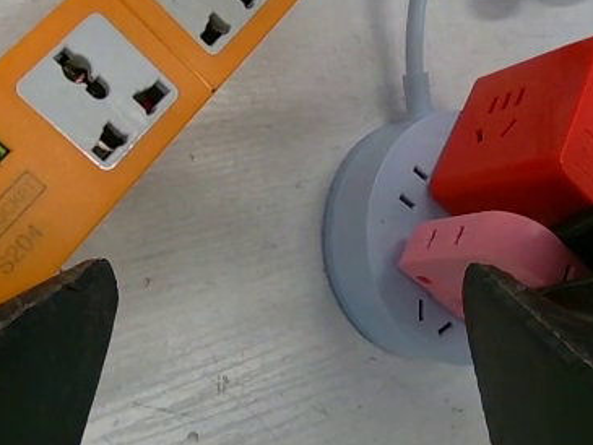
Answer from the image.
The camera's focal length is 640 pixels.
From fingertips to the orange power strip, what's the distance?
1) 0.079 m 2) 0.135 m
1
